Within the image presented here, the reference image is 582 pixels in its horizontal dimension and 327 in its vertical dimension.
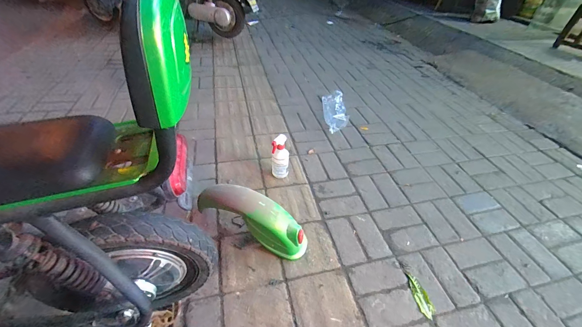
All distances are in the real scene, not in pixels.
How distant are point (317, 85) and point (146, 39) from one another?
1.76m

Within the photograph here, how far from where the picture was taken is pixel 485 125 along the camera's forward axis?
5.193 feet

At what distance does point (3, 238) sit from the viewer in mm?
310

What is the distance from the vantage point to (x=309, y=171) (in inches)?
46.45

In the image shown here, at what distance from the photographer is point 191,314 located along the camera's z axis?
2.317 ft

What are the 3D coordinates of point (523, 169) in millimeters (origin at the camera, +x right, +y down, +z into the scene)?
(1245, 31, 1338)

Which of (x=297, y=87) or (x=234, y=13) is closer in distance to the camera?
(x=297, y=87)

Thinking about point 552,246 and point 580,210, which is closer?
point 552,246

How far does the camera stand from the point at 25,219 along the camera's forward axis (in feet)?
0.97

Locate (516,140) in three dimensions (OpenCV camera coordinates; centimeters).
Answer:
(136.3, -13.7, 150.9)

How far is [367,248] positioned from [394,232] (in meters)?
0.14

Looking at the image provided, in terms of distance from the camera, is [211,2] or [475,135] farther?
[211,2]

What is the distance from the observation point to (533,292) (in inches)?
32.49

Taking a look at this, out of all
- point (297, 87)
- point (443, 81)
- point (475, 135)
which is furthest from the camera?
point (443, 81)

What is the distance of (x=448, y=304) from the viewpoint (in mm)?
777

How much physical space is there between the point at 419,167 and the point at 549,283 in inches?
24.12

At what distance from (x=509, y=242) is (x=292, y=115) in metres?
1.19

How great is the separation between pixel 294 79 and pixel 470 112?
1.26 metres

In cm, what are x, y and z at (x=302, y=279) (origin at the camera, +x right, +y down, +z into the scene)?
(3.9, 37.6, 81.1)

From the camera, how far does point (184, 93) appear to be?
285 millimetres

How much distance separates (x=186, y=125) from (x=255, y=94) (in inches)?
21.64

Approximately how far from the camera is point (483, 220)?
3.406ft

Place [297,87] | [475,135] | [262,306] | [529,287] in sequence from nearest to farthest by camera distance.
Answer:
[262,306]
[529,287]
[475,135]
[297,87]
